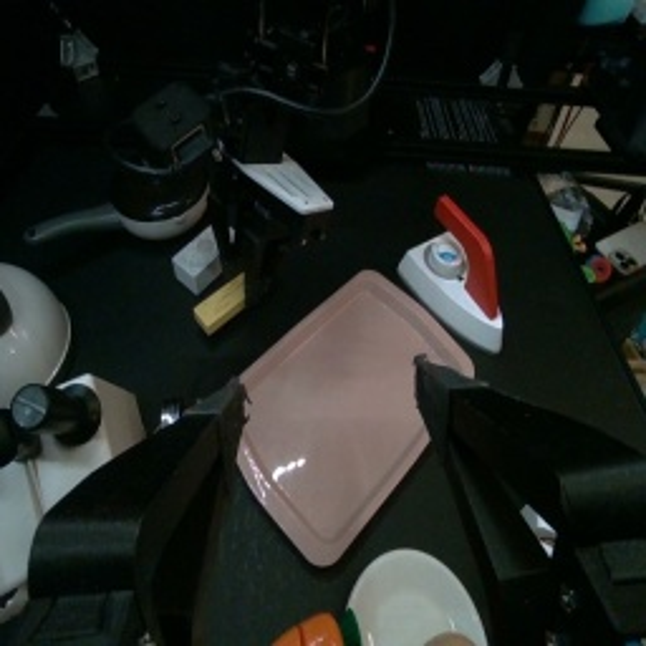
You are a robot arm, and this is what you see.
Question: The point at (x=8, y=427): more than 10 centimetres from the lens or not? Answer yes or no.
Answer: yes

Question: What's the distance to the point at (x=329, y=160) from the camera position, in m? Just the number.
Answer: 0.602

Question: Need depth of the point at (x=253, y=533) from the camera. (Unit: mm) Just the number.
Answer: 328

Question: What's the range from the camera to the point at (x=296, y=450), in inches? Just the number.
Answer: 14.3

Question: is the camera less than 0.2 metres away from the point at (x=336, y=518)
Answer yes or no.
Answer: no

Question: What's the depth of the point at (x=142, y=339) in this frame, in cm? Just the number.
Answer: 42.3

